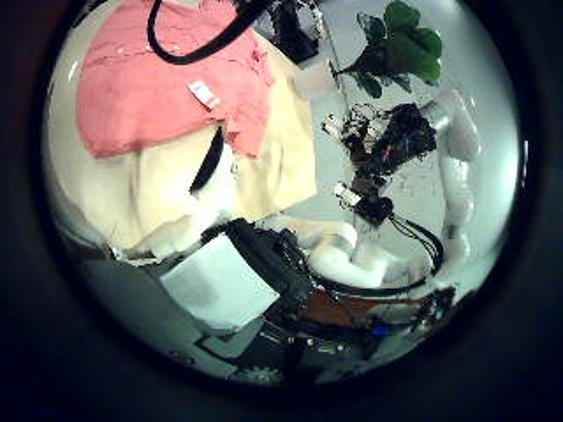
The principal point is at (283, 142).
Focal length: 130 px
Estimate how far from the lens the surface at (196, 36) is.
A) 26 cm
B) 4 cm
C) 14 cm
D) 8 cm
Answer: A)
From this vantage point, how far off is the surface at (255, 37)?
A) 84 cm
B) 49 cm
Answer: B)
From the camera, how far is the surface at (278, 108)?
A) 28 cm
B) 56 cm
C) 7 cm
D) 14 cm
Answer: B)
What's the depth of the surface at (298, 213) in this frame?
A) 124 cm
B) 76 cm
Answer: A)
